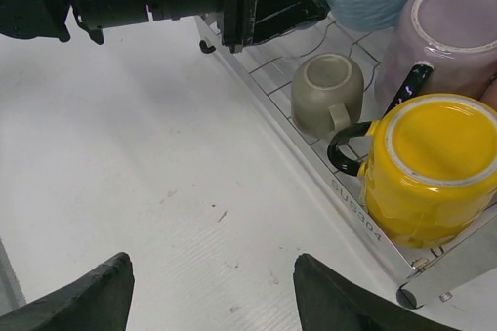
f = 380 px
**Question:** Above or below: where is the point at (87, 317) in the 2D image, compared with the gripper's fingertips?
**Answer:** The point at (87, 317) appears below the gripper's fingertips in the 2D image.

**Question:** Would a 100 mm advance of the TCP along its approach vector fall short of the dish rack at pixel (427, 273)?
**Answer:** Nope.

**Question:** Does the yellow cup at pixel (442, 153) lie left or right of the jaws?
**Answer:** The answer is right.

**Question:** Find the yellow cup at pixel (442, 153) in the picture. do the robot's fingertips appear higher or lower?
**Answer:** In the picture, the robot's fingertips appear lower than the yellow cup at pixel (442, 153).

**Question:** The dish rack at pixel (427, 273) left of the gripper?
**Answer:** Nope.

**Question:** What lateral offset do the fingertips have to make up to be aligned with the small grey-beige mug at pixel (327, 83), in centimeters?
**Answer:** Something like 9.4 cm to the right.

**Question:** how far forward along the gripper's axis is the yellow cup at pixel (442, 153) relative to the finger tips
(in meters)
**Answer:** 0.101 m forward.

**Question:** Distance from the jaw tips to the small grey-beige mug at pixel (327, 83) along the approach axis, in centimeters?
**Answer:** Around 21.0 cm forward.

